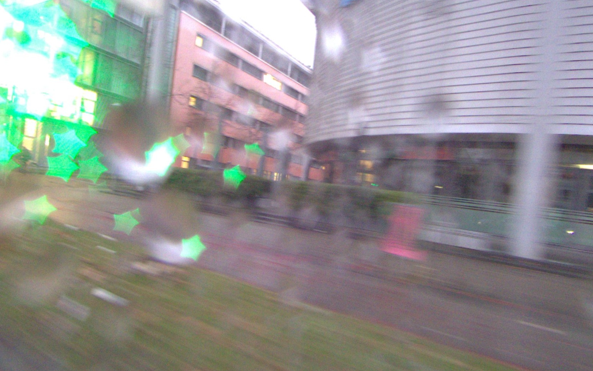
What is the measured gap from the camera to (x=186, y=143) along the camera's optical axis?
4199 centimetres

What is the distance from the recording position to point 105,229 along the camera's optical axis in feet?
25.7

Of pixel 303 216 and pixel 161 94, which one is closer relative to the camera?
pixel 303 216

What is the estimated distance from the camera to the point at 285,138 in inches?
645

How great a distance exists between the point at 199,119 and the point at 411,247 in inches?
1601

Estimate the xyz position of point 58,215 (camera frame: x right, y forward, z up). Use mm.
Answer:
(-6157, 9127, -734)

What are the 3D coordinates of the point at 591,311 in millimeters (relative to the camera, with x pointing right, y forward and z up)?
(4536, 5570, -1870)

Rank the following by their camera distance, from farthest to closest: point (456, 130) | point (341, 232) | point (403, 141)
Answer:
point (403, 141)
point (456, 130)
point (341, 232)

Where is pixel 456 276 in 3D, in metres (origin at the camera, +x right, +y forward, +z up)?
(3.06, 6.90, -1.69)

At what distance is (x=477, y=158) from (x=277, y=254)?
1012cm

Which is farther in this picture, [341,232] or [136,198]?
[136,198]

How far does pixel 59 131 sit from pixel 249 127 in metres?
25.5

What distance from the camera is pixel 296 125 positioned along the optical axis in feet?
205

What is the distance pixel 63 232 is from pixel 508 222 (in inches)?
519

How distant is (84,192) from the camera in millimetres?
16450

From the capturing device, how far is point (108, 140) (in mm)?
33875

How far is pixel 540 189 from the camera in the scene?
9.31m

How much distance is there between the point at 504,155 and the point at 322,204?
694 centimetres

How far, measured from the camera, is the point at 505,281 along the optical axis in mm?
6912

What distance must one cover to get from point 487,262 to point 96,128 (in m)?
33.9

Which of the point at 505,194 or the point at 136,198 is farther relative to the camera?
the point at 136,198

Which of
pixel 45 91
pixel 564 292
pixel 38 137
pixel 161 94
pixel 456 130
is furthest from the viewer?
pixel 38 137

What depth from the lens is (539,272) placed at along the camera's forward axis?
336 inches
